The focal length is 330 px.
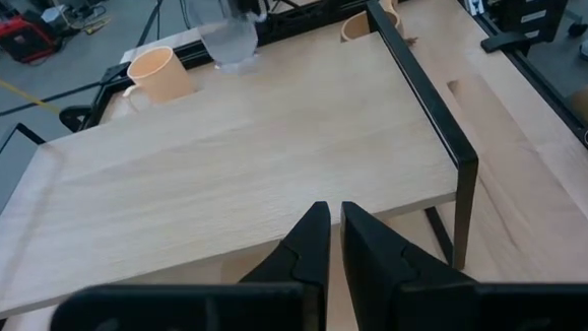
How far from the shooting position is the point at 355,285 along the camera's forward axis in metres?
0.085

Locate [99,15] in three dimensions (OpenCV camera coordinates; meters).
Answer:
(-2.164, -1.664, 3.666)

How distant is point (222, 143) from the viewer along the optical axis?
0.958ft

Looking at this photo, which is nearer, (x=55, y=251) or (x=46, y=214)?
(x=55, y=251)

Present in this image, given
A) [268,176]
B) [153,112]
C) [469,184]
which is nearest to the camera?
[469,184]

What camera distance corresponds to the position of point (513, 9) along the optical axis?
0.628 m

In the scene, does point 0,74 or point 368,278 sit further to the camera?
point 0,74

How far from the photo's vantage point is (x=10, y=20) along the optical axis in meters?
3.195

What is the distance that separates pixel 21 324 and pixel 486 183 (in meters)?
0.582

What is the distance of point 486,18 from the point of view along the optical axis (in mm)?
507

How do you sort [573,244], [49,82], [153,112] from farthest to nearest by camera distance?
1. [49,82]
2. [153,112]
3. [573,244]

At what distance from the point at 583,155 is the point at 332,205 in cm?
30.3

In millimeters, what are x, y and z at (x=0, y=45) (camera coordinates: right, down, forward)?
(-2855, -1172, 3256)

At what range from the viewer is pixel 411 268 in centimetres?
6.2

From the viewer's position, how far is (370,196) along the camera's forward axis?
215 mm

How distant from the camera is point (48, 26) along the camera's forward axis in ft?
10.993

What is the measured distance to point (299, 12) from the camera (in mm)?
658

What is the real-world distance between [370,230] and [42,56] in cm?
436.3

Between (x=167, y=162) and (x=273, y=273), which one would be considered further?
(x=167, y=162)

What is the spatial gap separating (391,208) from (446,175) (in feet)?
0.138

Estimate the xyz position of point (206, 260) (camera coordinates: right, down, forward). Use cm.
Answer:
(-6.0, 6.6, 22.9)

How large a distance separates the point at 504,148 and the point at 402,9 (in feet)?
1.157

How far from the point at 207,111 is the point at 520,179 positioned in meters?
0.333
